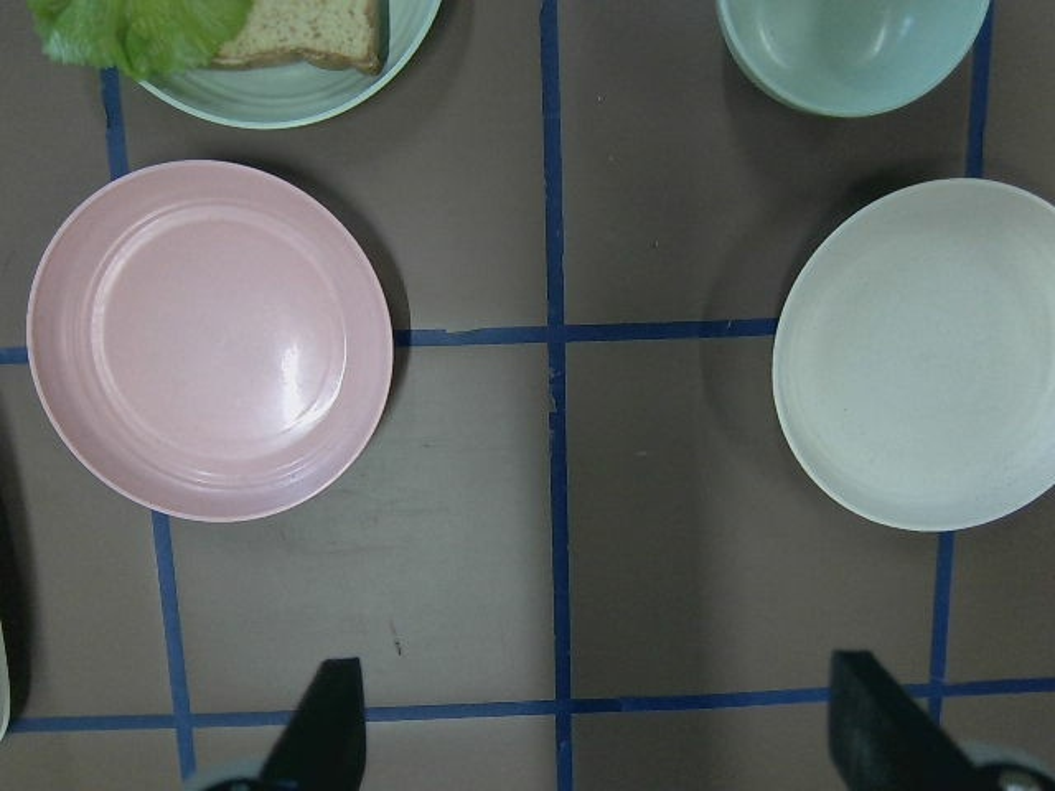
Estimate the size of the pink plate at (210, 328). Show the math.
Actual size ≈ 19.9 cm
Edge pixels: (28, 341), (391, 341)
Size in pixels = 391 - 28 = 363 px
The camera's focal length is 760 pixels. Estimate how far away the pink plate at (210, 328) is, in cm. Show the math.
Depth = focal length × actual size / size in pixels = 760 × 19.9 / 363 = 41.7 cm
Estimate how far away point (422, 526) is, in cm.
46.9
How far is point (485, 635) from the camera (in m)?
0.482
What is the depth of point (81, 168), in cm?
42.9
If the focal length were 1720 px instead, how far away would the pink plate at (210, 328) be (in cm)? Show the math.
Depth = focal length × actual size / size in pixels = 1720 × 19.9 / 363 = 94.3 cm
